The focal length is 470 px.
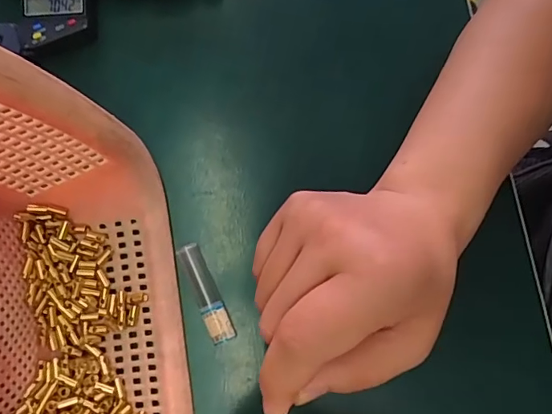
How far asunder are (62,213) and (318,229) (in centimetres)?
15.1

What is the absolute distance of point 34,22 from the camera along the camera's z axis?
0.875 feet

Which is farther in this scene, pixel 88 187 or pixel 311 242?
pixel 88 187

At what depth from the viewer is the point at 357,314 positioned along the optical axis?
0.16 metres

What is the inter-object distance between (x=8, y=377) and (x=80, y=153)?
4.48 inches

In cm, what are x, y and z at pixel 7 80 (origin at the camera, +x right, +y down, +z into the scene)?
(-9.5, -4.5, 16.4)

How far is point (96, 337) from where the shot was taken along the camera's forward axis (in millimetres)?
248

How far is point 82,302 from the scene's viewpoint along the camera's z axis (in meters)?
0.25

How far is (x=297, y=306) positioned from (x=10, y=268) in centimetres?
15.6

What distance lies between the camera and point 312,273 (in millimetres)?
172

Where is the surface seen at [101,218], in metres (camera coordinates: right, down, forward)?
(-0.096, 0.006, 0.257)

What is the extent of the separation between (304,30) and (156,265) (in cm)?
21.0

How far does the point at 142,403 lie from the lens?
9.62 inches

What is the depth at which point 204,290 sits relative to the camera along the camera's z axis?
258 mm

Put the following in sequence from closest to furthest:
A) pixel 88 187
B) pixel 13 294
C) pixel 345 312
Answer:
pixel 345 312 < pixel 13 294 < pixel 88 187

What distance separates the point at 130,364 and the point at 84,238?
0.07 m

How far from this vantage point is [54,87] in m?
0.18

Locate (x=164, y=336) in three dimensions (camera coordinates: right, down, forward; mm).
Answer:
(-59, 68, 248)

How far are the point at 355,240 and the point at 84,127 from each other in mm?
126

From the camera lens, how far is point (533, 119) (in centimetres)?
24.3

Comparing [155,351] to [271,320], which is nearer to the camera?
[271,320]

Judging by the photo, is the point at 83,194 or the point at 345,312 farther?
the point at 83,194

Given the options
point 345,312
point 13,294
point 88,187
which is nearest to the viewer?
point 345,312
